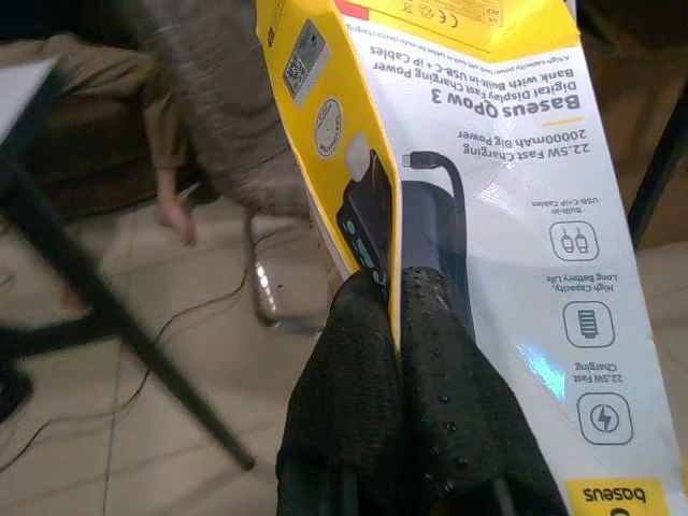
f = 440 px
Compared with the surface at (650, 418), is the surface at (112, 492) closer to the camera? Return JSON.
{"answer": false}
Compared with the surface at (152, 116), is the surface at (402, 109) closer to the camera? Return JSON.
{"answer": true}
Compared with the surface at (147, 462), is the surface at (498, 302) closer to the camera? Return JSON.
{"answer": true}
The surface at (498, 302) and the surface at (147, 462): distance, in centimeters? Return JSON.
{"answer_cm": 91.3}
